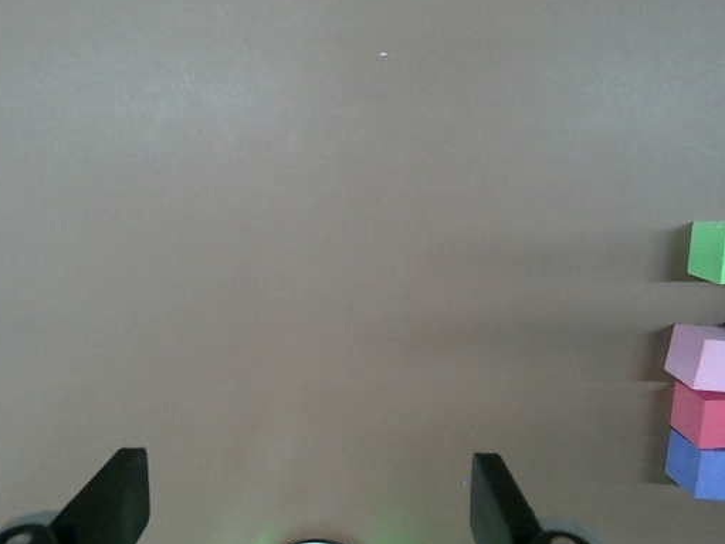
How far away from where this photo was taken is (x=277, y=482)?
702 mm

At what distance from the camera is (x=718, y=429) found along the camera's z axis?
63.0 cm

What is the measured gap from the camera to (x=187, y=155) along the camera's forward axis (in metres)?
0.617

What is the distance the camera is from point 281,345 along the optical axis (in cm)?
66.4

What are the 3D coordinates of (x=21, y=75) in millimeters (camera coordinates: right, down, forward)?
(-380, -219, 597)

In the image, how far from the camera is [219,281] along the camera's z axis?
2.125 ft

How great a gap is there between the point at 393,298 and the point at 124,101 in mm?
379

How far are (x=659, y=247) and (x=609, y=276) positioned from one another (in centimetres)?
6.4

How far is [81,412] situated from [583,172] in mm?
672

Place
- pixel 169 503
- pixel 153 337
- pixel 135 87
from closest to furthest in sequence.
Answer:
pixel 135 87, pixel 153 337, pixel 169 503

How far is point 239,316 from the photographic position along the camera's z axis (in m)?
0.656

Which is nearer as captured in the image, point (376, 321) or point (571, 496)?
point (376, 321)

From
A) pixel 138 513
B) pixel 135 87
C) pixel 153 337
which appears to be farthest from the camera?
pixel 153 337

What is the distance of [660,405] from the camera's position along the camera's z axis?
2.249ft

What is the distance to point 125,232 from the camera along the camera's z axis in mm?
635

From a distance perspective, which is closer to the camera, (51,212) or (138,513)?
(138,513)

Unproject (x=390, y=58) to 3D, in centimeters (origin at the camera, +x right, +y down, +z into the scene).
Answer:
(3.1, -23.2, 59.8)

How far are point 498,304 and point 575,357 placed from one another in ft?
0.384

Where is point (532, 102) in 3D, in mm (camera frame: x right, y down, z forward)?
(187, -186, 610)

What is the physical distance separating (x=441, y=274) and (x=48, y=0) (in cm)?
53.0

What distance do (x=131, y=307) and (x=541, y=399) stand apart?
0.512 metres

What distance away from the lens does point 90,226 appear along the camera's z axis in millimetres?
633
